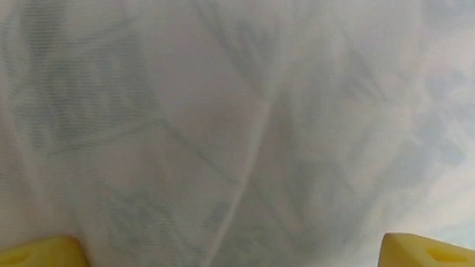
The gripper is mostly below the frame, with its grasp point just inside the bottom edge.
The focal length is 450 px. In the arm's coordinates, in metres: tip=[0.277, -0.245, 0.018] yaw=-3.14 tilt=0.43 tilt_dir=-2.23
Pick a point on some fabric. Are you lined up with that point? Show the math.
Fabric: at (225, 50)
Spot straight below the gripper: (225, 261)
Gap right in the picture ≈ -0.001 m
Gap up in the picture ≈ 0.043 m
Picture right, in the arm's axes = (cos(yaw), sin(yaw)) = (cos(-3.14), sin(-3.14)) = (-1.000, -0.002)
Picture up, in the arm's axes = (-sin(yaw), cos(yaw)) = (0.002, -1.000)
Move = gap right × picture right + gap up × picture up = -0.001 × (-1.000, -0.002) + 0.043 × (0.002, -1.000) = (0.001, -0.043) m
New position = tip + move = (0.277, -0.245) + (0.001, -0.043) = (0.278, -0.288) m
Length of the move = √(0.001² + (-0.043)²) = 0.043 m
Lined up (within 0.02 m)? 0.043 ≥ 0.02, so no
